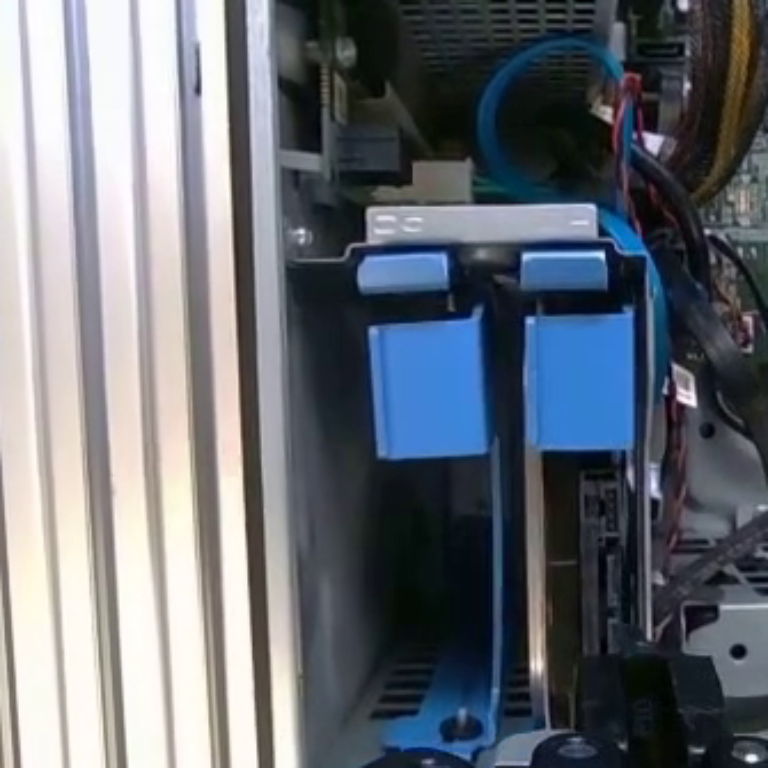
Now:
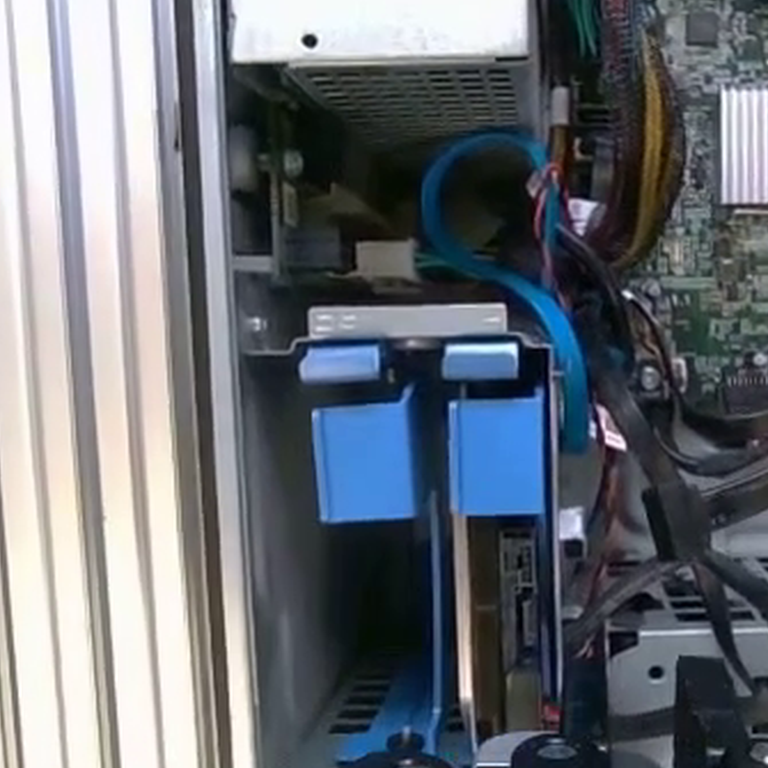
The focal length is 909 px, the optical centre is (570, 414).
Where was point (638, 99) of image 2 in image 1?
[724, 4]
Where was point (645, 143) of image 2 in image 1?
[731, 53]
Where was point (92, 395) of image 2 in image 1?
[103, 358]
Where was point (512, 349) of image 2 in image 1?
[601, 257]
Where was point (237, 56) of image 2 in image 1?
out of view
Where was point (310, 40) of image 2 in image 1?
out of view
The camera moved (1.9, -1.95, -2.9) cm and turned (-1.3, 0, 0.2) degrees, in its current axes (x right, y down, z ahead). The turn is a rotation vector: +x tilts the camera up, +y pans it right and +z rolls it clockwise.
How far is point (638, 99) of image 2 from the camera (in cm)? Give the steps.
Same point in image 1: (724, 4)
Lens distortion: small
Without the rotation = (724, 4) rotated by (1.3, 0, -0.2) degrees = (724, -22)
Disparity in y = -22 - 99 = -121 px
Pixels from centre = -22 - 414 = -436 px
Depth = (focal length · move down - pixels from centre · move ahead) / disparity = (909 · (-1.95) - (-436) · (-2.9)) / (-121) = (-1772.55 - 1264.4) / (-121) = -3036.95 / (-121) = 25.1 cm
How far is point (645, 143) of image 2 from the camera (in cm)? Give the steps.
Same point in image 1: (731, 53)
Lens distortion: small
Without the rotation = (731, 53) rotated by (1.3, 0, -0.2) degrees = (731, 28)
Disparity in y = 28 - 143 = -115 px
Pixels from centre = 28 - 414 = -386 px
Depth = (focal length · move down - pixels from centre · move ahead) / disparity = (909 · (-1.95) - (-386) · (-2.9)) / (-115) = (-1772.55 - 1119.4) / (-115) = -2891.95 / (-115) = 25.1 cm
